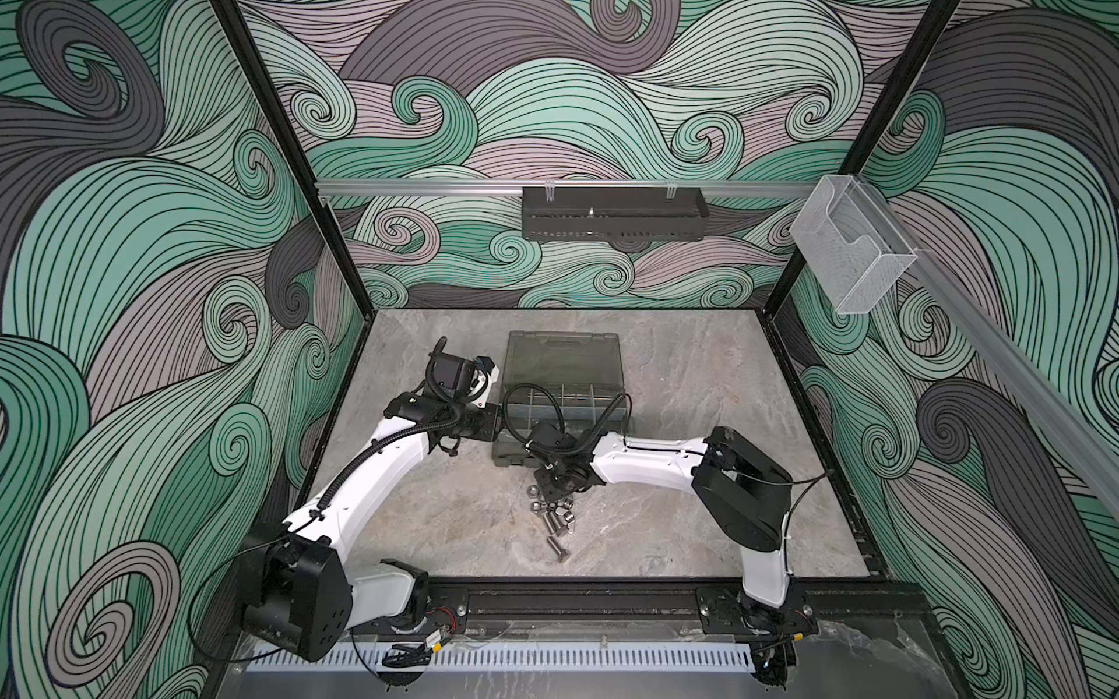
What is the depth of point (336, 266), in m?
1.11
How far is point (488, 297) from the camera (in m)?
1.23
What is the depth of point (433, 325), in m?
1.21
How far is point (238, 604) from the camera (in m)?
0.41
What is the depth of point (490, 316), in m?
1.23
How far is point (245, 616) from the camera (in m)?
0.41
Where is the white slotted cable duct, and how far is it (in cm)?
(723, 657), 70.9 cm
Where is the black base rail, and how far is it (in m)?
(840, 606), 0.754 m
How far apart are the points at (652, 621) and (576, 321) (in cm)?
73.4
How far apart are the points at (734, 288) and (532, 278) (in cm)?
58.5
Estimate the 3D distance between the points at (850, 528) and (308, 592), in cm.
96.0
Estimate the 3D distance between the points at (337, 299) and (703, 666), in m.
1.13
